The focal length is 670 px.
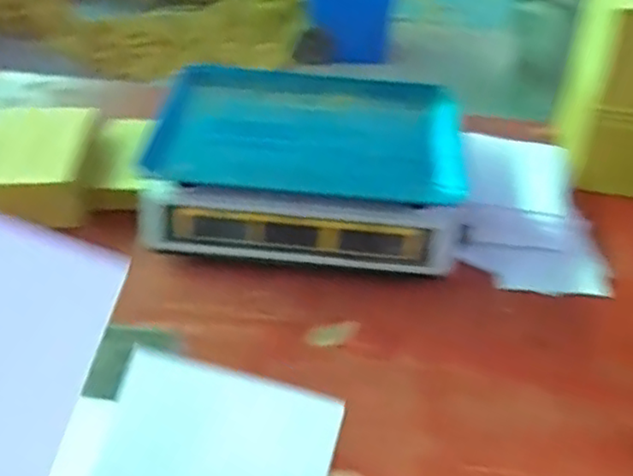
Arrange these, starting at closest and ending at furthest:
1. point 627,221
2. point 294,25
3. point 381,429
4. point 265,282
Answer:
1. point 381,429
2. point 265,282
3. point 627,221
4. point 294,25

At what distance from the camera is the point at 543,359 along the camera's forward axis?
0.622m

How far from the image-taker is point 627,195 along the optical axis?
2.843 feet

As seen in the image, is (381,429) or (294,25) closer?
(381,429)

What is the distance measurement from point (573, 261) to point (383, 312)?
0.689 ft

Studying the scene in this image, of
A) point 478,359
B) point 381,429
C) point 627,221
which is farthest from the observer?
point 627,221

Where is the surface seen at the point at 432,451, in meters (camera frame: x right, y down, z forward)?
(0.096, 0.176, 0.555)

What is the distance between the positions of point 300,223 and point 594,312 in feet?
1.000

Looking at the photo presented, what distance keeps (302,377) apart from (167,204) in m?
0.227

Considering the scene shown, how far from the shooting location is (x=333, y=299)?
0.698 m

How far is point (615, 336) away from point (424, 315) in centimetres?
17.9

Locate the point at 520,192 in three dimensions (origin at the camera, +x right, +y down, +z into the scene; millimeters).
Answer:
(225, -51, 741)

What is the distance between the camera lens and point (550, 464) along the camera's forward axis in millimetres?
546

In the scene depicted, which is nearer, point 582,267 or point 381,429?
point 381,429

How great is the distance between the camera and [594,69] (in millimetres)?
807

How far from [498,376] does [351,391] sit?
13.8cm

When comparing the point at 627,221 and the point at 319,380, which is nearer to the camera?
the point at 319,380

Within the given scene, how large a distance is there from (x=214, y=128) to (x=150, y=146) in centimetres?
8.0

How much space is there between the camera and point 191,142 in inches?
27.97

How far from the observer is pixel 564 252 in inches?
27.92

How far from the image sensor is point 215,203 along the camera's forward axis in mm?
678

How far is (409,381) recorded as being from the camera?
60.4 cm

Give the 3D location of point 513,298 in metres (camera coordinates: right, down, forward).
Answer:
(0.203, 0.062, 0.691)
